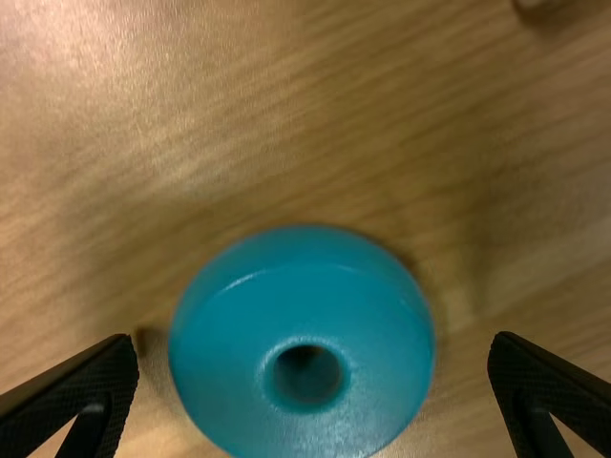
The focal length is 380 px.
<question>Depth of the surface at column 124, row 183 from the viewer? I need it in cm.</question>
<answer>around 8.6 centimeters</answer>
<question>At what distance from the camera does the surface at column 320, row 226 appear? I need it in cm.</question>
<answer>around 9.0 centimeters</answer>
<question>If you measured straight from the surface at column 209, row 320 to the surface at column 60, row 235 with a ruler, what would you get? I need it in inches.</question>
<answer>around 1.8 inches</answer>
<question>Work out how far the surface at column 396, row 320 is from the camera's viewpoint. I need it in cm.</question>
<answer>around 7.9 centimeters</answer>
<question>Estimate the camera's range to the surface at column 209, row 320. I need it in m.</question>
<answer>around 0.077 meters</answer>
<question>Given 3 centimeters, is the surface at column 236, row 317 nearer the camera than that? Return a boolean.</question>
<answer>false</answer>
